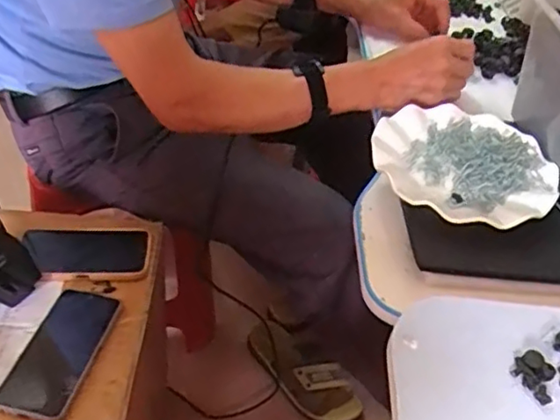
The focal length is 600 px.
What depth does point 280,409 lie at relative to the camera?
1.092 metres

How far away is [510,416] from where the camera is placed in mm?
378

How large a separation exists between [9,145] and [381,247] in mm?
959

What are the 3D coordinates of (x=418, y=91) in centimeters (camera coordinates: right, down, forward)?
(15.9, -13.5, 69.2)

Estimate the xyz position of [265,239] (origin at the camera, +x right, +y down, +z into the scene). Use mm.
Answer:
(-22, 43, 871)

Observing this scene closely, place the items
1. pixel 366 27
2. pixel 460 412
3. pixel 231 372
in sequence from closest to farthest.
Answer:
pixel 460 412, pixel 366 27, pixel 231 372

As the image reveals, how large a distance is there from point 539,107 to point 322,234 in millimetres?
304

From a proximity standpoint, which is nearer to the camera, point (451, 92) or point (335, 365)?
point (451, 92)

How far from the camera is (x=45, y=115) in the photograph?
77.9 centimetres

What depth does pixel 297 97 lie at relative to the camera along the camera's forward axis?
2.190 feet

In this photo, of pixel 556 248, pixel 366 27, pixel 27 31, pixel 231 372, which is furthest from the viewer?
pixel 231 372

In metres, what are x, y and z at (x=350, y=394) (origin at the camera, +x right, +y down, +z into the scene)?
(0.133, 0.351, 1.142)

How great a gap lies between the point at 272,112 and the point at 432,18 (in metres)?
0.327

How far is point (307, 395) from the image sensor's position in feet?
3.565

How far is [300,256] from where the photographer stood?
833 millimetres

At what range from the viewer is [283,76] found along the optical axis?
67.0 cm

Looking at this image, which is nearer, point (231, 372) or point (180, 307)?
point (180, 307)

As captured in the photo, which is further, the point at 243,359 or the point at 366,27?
the point at 243,359

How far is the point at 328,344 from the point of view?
124.1 centimetres

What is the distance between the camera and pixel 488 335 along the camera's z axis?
410mm

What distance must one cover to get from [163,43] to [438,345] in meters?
0.407

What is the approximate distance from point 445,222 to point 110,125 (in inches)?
17.80

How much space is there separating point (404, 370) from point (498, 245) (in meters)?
0.209
